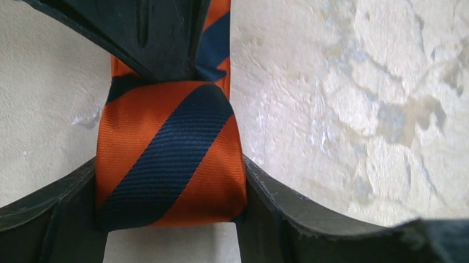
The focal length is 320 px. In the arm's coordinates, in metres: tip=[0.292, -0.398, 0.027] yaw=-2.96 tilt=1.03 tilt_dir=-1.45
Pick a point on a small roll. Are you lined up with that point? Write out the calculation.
Small roll: pixel (167, 155)
Going straight down, the gripper lands at: (173, 157)
Gap right in the image ~ -0.005 m
Gap up in the image ~ -0.001 m
Image right, in the arm's axes = (cos(yaw), sin(yaw)) = (cos(-2.96), sin(-2.96)) = (-0.984, -0.181)
Image up, in the arm's axes = (-sin(yaw), cos(yaw)) = (0.181, -0.984)
Move = gap right * image right + gap up * image up = -0.005 * (-0.984, -0.181) + (-0.001) * (0.181, -0.984) = (0.005, 0.002) m
Target = tip + move = (0.292, -0.398) + (0.005, 0.002) = (0.297, -0.396) m
Length of the move = sqrt(0.005**2 + 0.002**2) = 0.005 m
Lined up (within 0.02 m)? 0.005 < 0.02, so yes
